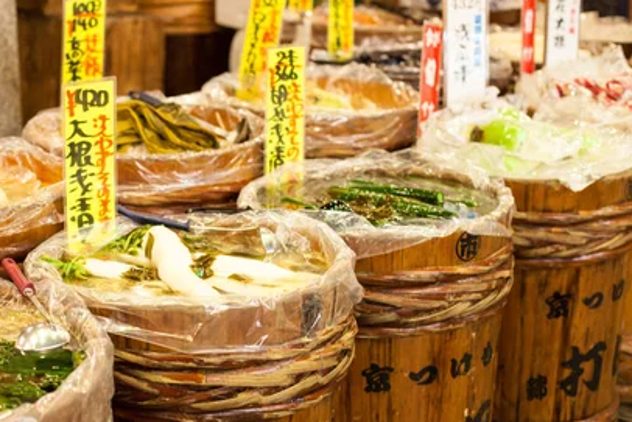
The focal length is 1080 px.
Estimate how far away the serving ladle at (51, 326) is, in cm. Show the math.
Edge pixels: (2, 259), (69, 345)
True size: about 20.6 cm
Size in the image = sqrt((69 - 2)^2 + (345 - 259)^2) = 109 px
Depth = focal length * true size / size in the image = 1080 * 20.6 / 109 = 204.1 cm
